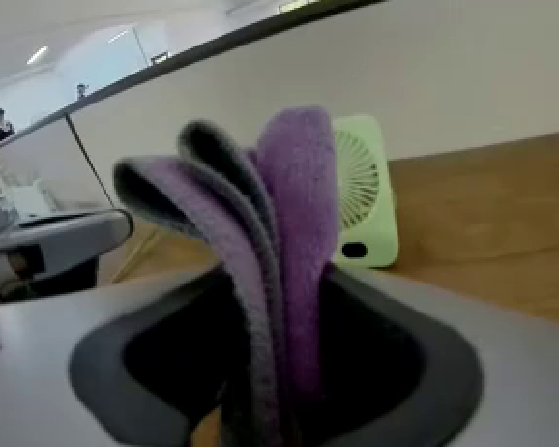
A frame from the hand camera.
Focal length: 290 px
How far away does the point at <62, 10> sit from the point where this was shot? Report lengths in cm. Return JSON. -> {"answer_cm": 282.3}
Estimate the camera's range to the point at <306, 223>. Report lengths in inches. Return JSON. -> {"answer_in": 4.1}
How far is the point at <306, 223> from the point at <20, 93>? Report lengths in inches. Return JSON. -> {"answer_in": 242.0}
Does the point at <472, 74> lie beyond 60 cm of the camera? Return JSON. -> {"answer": false}
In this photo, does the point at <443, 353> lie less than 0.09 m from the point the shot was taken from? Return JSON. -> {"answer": true}
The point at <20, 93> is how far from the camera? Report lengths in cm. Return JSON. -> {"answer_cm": 375.9}
